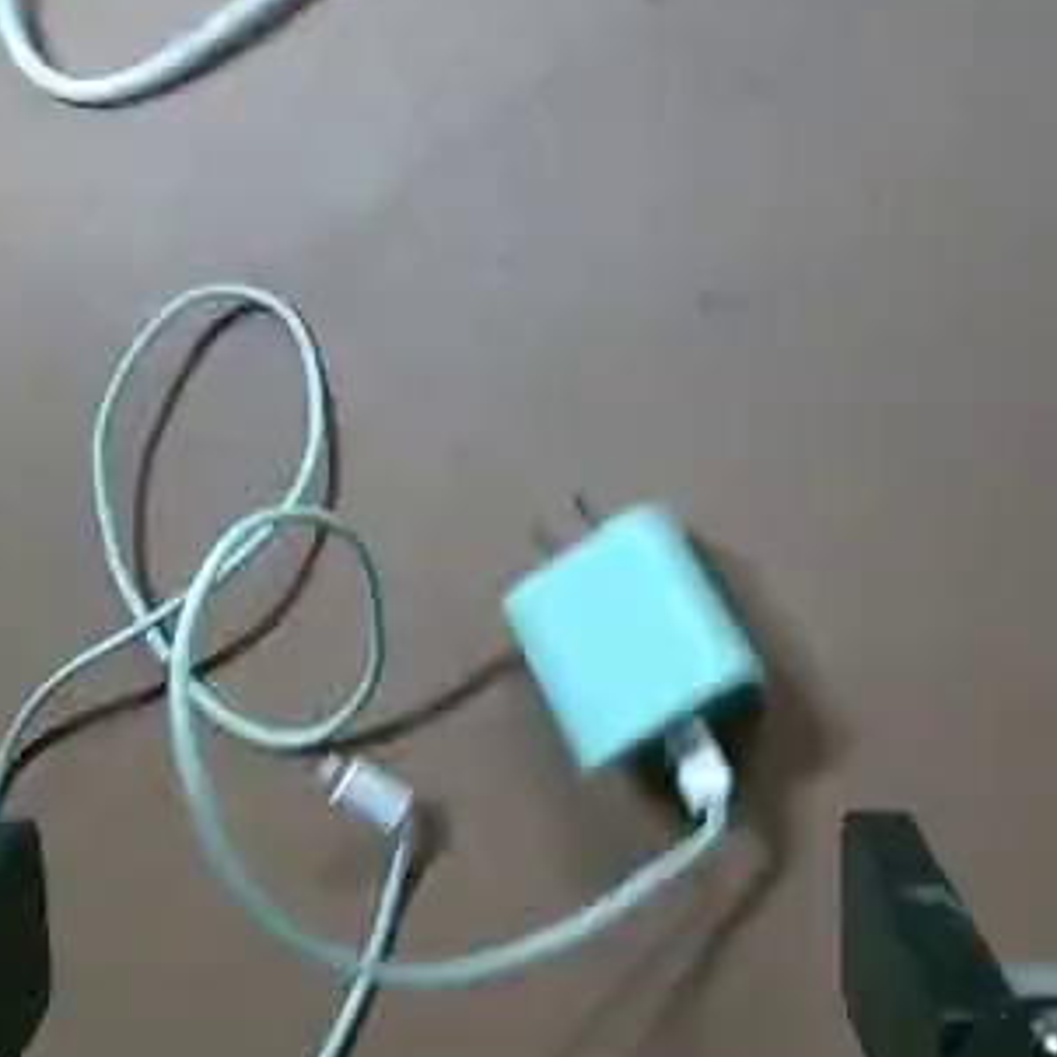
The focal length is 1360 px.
### What width must the gripper clear to close on the teal-grey phone charger?
Roughly 1.7 inches.

